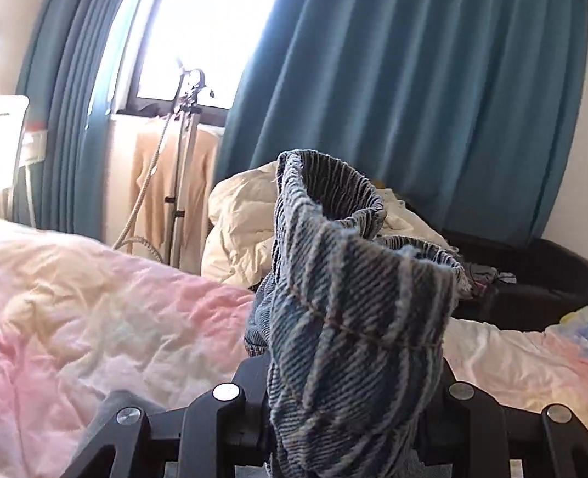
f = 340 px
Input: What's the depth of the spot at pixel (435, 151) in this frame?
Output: approx. 143.5 centimetres
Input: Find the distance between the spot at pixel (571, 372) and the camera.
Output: approx. 45.6 centimetres
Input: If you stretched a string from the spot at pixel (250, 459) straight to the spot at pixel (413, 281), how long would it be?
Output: approx. 5.7 centimetres
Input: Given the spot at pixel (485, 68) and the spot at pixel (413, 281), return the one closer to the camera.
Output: the spot at pixel (413, 281)
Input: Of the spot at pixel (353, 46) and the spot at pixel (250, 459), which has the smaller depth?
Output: the spot at pixel (250, 459)
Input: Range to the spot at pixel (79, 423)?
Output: approx. 26.0 centimetres
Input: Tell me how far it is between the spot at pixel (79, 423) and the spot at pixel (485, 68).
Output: approx. 178.9 centimetres
